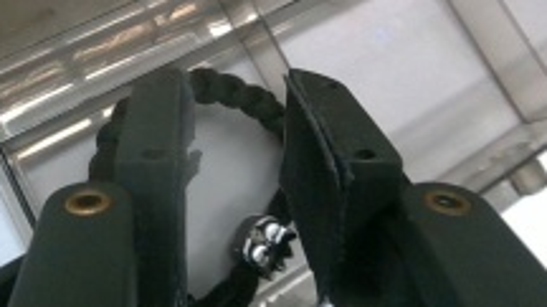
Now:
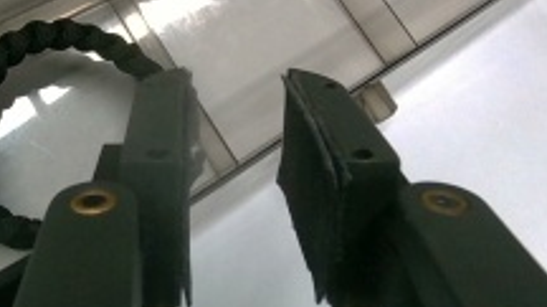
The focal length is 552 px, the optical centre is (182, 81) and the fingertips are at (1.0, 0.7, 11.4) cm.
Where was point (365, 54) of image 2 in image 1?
[503, 108]
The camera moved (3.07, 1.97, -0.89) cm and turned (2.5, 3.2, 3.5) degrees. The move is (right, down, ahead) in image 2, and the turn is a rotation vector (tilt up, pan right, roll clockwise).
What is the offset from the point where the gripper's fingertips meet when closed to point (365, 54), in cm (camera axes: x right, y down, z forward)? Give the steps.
In image 1: (503, 108)
Lens distortion: small
With the camera's turn undone = (503, 108) rotated by (-2.5, -3.2, -3.5) degrees = (465, 113)
Shift in x = 465 - 365 = 100 px
Pixels from centre = 465 - 182 = 283 px
Depth = (focal length * move right - pixels from centre * move ahead) / shift = (552 * 3.07 - 283 * (-0.89)) / 100 = (1694.64 - (-251.87)) / 100 = 1946.51 / 100 = 19.5 cm
Right of the camera = (x - centre x) * depth / focal length = (365 - 182) * 19.5 / 552 = 6.5 cm
Down from the camera = (y - centre y) * depth / focal length = (54 - 81) * 19.5 / 552 = -1.0 cm
Offset = (right, down, depth) - fingertips = (6.5, -1.0, 19.5) - (1.0, 0.7, 11.4) = (5.5, -1.7, 8.1) cm
Between the fingers? no
